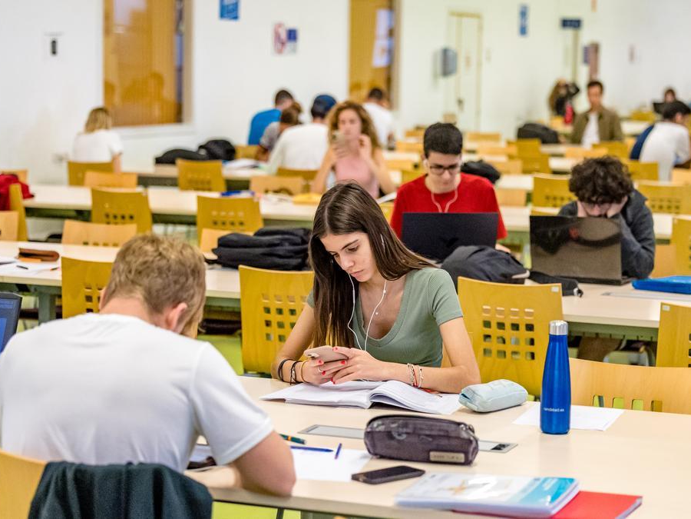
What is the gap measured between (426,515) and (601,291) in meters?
2.57

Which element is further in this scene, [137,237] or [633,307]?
[633,307]

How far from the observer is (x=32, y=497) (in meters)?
2.12

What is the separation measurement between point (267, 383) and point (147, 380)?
1.16 metres

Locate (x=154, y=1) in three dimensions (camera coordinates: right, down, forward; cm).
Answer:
(-182, -245, 1196)

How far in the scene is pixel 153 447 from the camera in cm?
209

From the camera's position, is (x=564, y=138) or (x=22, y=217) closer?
(x=22, y=217)

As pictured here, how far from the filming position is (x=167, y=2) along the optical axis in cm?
1216

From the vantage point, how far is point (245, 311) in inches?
167

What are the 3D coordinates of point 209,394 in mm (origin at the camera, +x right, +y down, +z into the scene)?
(-222, 222, 2059)

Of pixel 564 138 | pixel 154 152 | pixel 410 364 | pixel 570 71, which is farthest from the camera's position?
pixel 570 71

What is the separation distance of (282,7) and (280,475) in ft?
39.7

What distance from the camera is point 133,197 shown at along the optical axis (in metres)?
6.78

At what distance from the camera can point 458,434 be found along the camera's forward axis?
7.88 ft

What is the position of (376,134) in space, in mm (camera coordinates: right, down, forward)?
(178, -710, 7138)

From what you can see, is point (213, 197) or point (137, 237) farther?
point (213, 197)

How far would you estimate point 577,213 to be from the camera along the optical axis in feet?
16.5

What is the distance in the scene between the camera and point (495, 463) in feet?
7.99

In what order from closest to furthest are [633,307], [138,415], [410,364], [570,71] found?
[138,415]
[410,364]
[633,307]
[570,71]

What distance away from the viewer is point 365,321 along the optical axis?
11.0 ft

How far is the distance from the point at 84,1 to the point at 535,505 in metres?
9.43

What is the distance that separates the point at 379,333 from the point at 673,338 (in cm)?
91

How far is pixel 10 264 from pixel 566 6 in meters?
16.7
